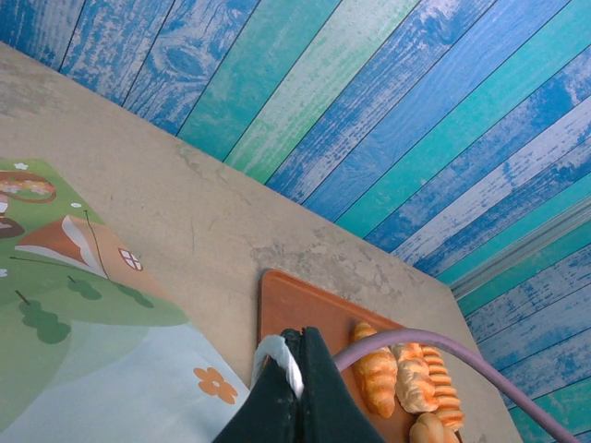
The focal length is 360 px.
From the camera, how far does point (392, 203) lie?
0.792 metres

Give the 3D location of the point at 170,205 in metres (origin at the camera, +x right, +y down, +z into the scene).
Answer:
(-0.175, -0.023, 0.497)

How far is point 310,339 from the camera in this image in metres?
0.083

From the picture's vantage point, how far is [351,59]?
579mm

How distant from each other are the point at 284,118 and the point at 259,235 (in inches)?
8.40

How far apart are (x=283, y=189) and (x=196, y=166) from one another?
200 millimetres

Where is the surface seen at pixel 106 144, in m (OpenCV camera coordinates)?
(-0.262, -0.107, 0.492)

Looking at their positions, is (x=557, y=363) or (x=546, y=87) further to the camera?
(x=557, y=363)

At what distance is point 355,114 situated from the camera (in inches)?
25.41

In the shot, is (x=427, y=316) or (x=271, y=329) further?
(x=427, y=316)

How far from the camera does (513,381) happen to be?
32.03 inches

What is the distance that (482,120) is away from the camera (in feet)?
2.222

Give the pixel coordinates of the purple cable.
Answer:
(443,341)

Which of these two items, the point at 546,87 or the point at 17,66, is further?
the point at 546,87

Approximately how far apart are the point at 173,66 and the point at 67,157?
219mm

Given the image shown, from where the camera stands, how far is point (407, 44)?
0.573m

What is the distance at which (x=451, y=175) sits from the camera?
75.9 centimetres

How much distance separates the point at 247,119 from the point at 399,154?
305 mm
